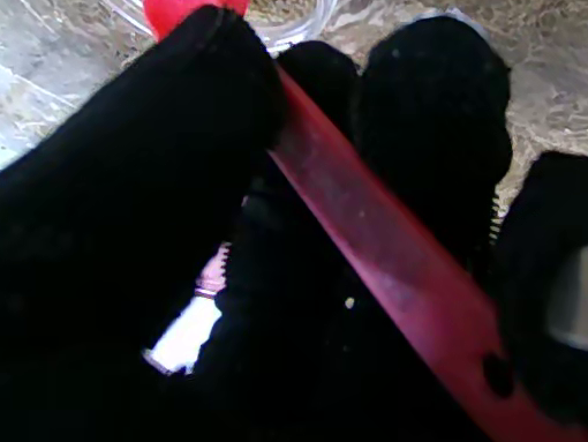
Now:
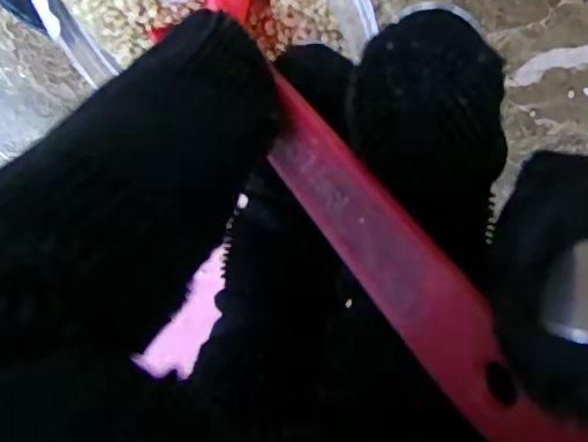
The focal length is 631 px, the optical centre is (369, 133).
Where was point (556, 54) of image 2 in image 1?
out of view
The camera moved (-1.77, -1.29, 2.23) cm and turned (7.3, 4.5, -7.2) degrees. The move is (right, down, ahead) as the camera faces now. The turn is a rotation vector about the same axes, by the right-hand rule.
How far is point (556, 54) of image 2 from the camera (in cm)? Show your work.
Match in image 1: out of view, so can't triangulate
Depth by eye ≈ 20.3 cm
